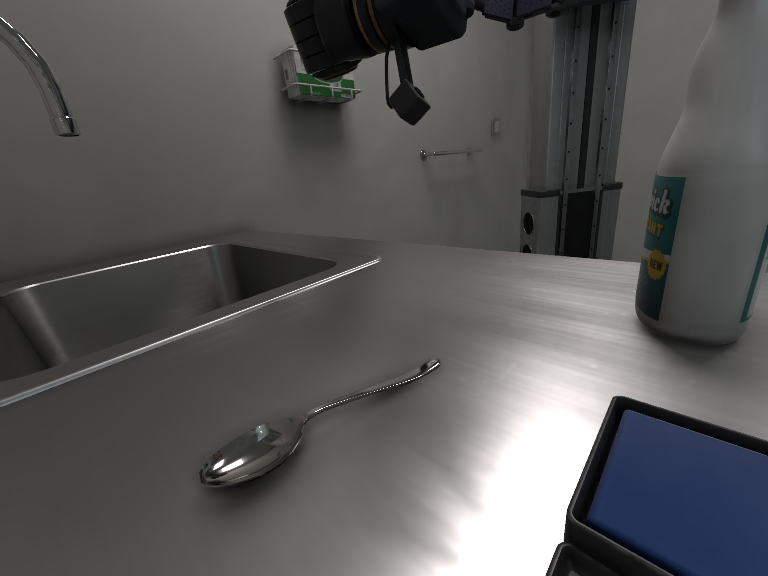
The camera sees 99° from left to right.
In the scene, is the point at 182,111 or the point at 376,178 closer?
the point at 182,111

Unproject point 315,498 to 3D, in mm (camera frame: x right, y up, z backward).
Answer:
(-28, -85, -133)

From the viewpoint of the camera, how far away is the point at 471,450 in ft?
0.48

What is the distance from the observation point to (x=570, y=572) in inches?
3.84

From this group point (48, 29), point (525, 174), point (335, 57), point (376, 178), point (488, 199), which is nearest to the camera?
point (335, 57)

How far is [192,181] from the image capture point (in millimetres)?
832

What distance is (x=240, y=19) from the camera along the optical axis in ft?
2.80

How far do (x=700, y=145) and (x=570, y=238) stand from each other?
72.4 cm

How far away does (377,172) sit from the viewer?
128.6cm

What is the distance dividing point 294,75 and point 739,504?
3.648 feet

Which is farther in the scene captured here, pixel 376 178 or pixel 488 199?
pixel 488 199

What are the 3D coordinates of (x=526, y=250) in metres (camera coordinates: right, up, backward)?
(0.391, 0.103, -0.898)

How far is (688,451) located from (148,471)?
8.92 inches

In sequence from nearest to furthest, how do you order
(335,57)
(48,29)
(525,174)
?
(335,57), (48,29), (525,174)

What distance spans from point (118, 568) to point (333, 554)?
7.7 centimetres

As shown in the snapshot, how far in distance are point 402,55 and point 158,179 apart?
2.467 feet

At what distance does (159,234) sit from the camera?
31.44 inches

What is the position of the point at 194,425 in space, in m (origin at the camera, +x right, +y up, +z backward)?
(-0.106, -0.077, -0.182)

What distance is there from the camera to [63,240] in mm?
679

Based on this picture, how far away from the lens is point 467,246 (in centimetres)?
188.3

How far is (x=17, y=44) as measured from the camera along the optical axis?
0.36 m

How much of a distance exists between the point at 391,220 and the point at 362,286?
105.5 centimetres

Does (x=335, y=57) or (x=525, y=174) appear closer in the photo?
(x=335, y=57)
